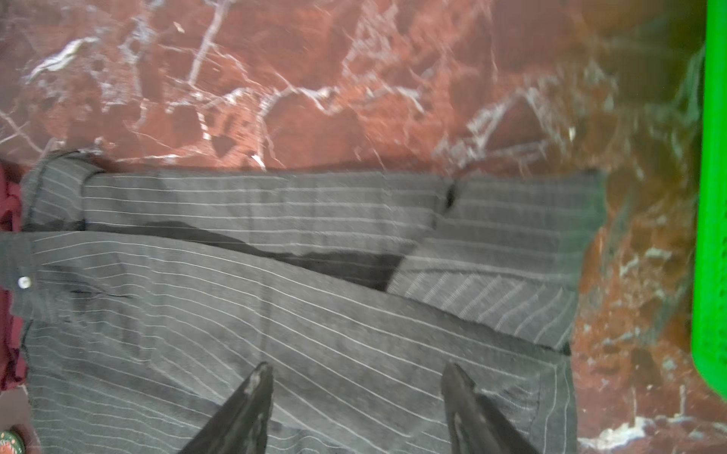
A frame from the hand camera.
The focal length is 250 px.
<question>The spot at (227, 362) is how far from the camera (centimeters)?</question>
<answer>23.5 cm</answer>
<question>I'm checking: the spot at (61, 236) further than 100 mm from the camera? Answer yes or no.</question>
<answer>Yes</answer>
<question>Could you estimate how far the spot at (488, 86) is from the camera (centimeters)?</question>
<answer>20.3 cm</answer>
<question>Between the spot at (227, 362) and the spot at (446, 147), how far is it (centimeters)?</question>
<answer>26.4 cm</answer>
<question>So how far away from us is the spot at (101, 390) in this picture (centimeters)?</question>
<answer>30.2 cm</answer>
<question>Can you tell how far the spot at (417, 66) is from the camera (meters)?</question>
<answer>0.215 m</answer>
